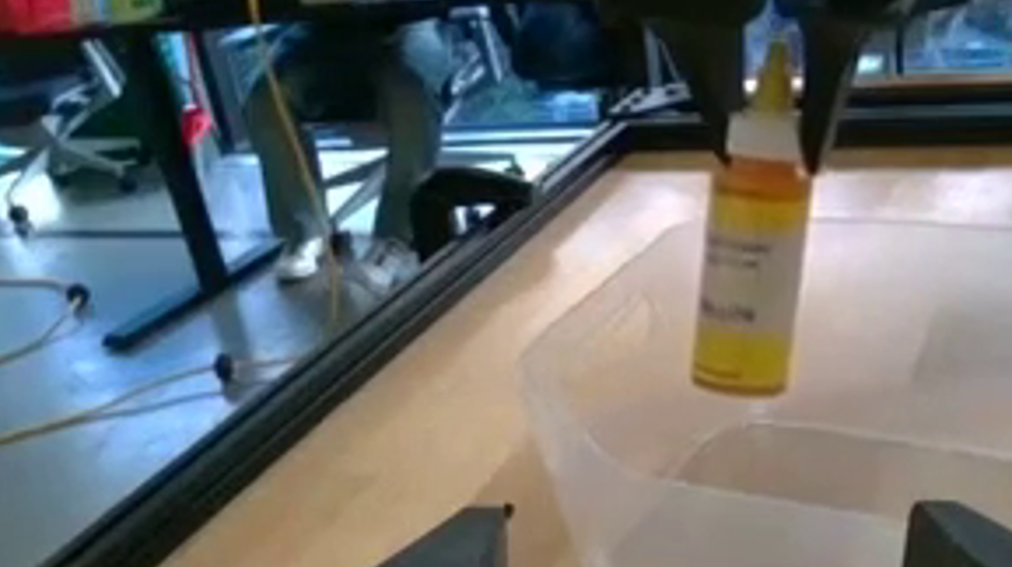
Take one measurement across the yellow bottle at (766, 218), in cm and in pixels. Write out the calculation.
Actual size ≈ 3.3 cm
Edge pixels: (708, 211), (805, 223)
Size in pixels = √((805 - 708)² + (223 - 211)²) = 98 px
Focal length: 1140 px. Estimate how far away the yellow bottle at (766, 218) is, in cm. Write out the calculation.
Depth = focal length × actual size / size in pixels = 1140 × 3.3 / 98 = 38.4 cm
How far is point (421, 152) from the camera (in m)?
2.841
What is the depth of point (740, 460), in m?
0.419
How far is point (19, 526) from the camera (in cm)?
207.2
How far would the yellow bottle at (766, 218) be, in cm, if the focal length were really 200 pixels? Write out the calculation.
Depth = focal length × actual size / size in pixels = 200 × 3.3 / 98 = 6.7 cm
